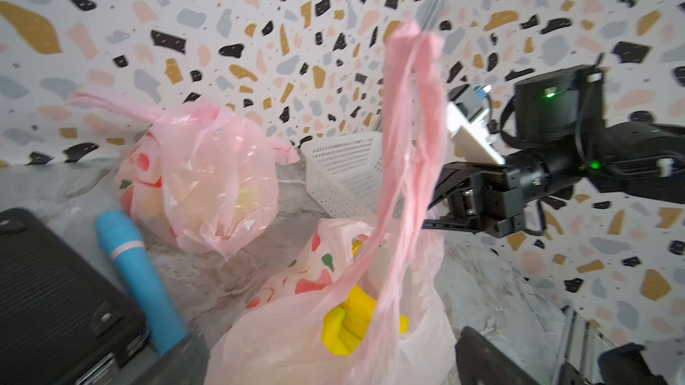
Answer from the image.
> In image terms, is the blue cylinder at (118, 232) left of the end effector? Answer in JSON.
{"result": true}
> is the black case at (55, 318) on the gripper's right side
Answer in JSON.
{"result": false}
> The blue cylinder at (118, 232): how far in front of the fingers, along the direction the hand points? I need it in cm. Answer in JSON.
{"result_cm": 21.1}
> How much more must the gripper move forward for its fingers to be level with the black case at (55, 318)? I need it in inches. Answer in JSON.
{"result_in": 3.8}
